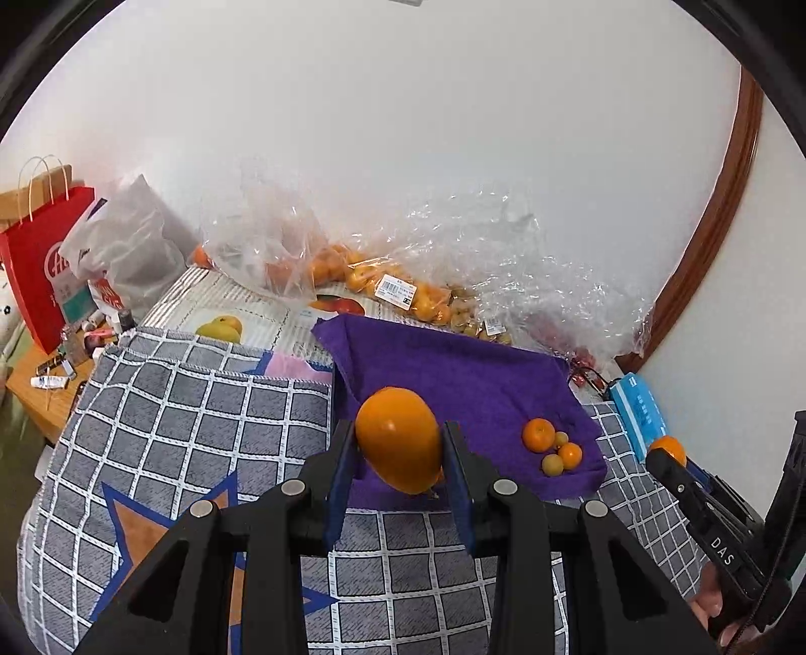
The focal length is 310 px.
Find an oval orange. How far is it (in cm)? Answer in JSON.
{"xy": [396, 426], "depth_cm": 10.6}
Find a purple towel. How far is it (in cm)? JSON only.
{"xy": [491, 387], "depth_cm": 39.4}
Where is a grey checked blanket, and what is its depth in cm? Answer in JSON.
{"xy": [169, 423], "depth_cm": 22.0}
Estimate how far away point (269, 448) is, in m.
0.24
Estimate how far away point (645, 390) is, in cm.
41.6
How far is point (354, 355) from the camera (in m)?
0.35
